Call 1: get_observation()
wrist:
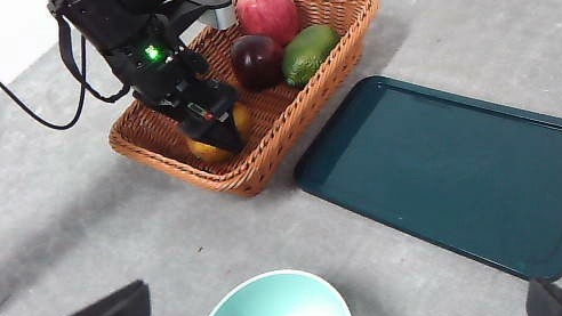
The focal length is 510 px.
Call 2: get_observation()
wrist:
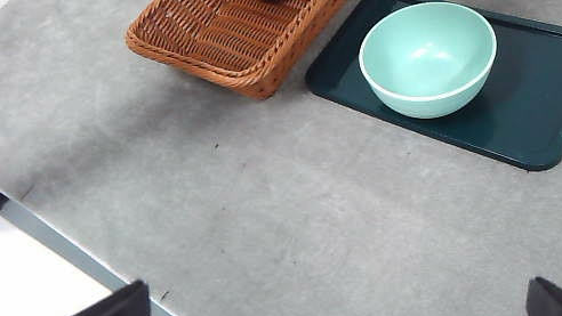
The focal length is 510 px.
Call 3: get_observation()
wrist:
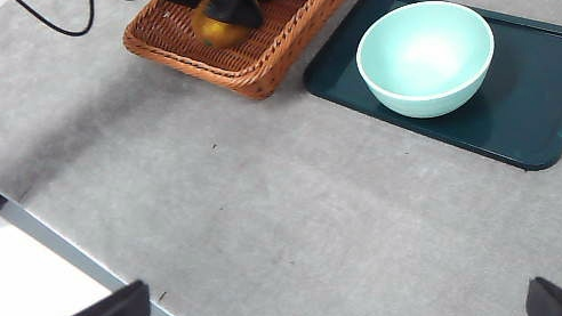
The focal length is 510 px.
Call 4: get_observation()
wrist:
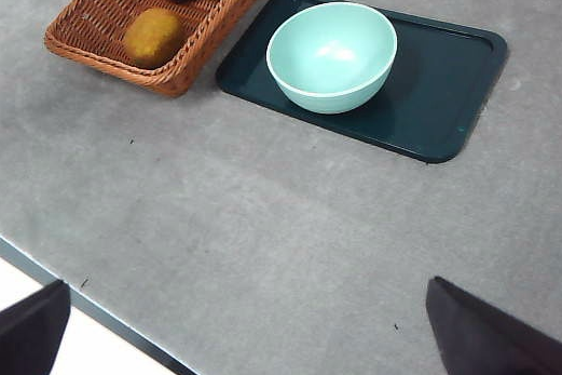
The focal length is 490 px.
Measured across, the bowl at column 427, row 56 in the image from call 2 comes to 12.1 centimetres.
